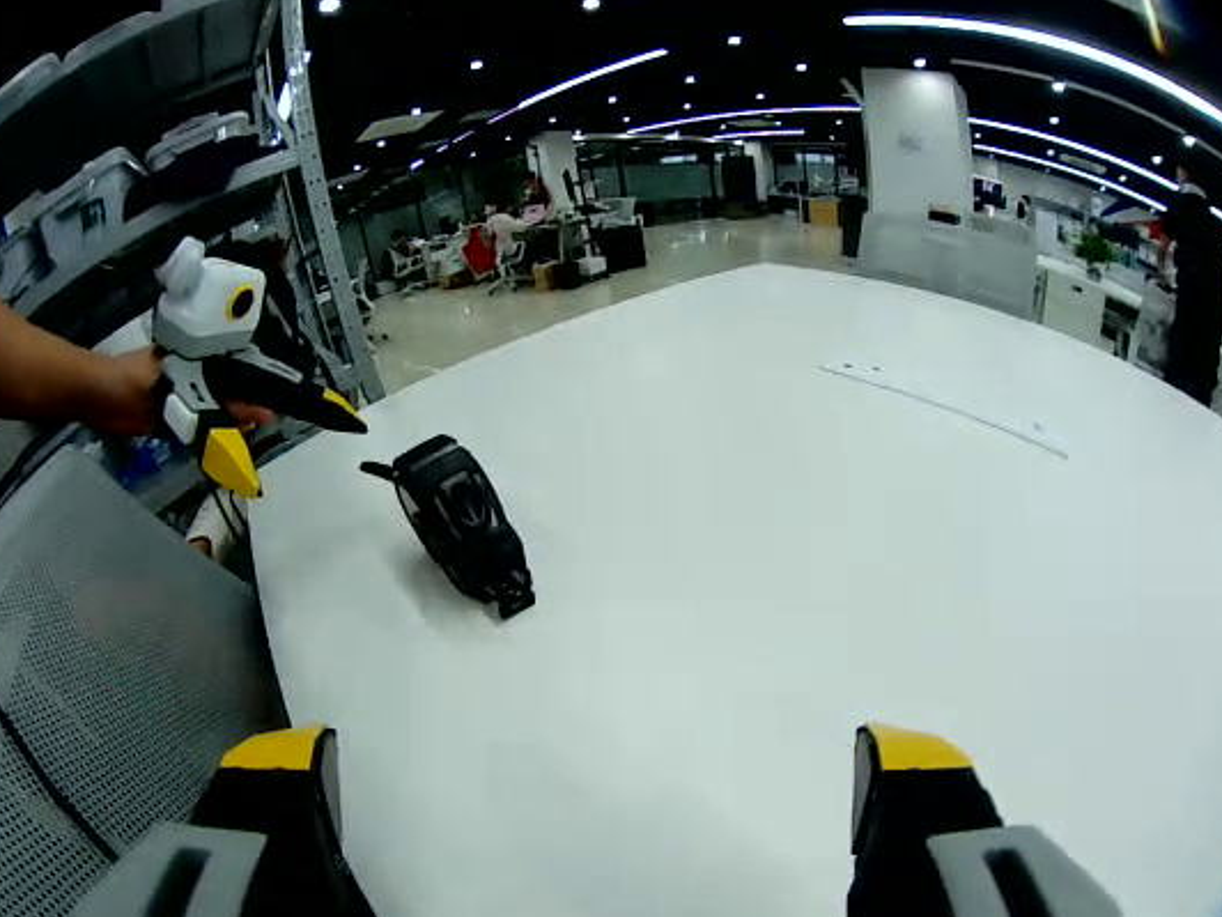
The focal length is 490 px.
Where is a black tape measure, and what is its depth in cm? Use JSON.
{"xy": [444, 490], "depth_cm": 25.5}
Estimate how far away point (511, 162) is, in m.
5.072
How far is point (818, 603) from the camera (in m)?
0.243
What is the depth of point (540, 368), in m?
0.594
